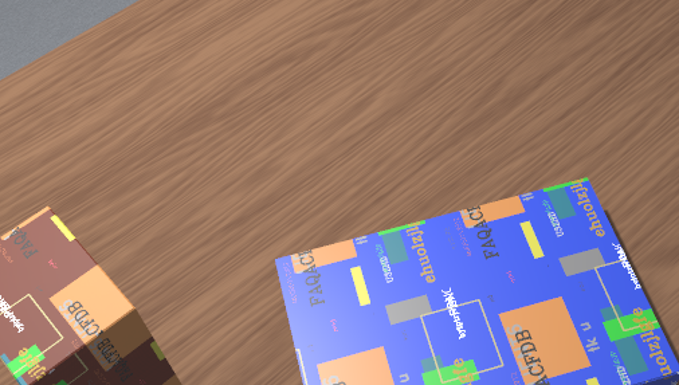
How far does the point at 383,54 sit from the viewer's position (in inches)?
32.05

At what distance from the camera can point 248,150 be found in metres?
0.768

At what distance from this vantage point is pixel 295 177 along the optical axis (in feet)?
2.452

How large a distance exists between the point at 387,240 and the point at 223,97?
22.5cm

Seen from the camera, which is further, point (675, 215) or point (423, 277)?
point (675, 215)

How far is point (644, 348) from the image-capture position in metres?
0.595

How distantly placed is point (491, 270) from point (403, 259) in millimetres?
62

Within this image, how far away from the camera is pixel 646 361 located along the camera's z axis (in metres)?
0.590

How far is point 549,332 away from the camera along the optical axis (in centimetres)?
60.9

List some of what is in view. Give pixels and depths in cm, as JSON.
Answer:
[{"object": "box", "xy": [77, 346], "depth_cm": 49.5}, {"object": "book", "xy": [468, 333], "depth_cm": 61.6}]

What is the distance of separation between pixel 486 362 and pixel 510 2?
1.218 feet

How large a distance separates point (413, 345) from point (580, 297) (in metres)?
0.117

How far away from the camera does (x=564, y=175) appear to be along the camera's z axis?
720 mm

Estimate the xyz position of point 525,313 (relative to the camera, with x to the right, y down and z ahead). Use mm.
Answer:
(124, 81, 619)

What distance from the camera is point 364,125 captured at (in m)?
0.771

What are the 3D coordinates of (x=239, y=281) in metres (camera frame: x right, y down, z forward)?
(-0.073, 0.065, 0.699)

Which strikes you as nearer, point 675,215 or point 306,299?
point 306,299
